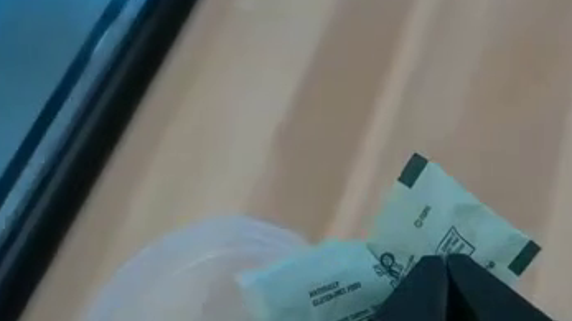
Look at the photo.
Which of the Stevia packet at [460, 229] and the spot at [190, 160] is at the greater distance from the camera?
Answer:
The more distant is the spot at [190, 160].
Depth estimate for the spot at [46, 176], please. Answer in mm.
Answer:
Around 317 millimetres.
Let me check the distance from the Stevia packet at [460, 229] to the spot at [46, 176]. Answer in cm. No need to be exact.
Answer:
About 26 centimetres.
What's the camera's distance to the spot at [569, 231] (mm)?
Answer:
205 millimetres, roughly.
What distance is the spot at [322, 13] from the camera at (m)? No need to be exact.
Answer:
0.32 metres from the camera.
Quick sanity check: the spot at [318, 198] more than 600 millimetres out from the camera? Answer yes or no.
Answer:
No.
